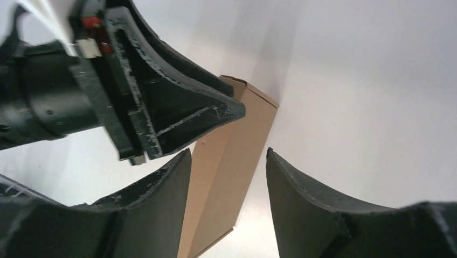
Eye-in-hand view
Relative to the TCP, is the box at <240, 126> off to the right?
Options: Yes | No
Yes

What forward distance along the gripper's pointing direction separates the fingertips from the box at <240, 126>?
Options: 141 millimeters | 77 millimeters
77 millimeters

